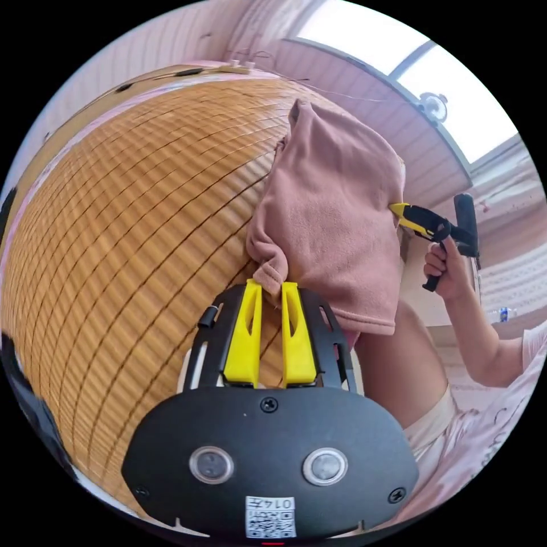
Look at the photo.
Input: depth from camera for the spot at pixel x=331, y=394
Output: about 4.8 cm
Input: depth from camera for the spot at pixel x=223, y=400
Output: about 4.5 cm
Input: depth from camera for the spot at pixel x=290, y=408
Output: about 4.4 cm
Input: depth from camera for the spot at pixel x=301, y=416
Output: about 4.2 cm
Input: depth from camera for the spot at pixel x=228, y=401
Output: about 4.5 cm
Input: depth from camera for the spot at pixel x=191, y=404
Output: about 4.2 cm
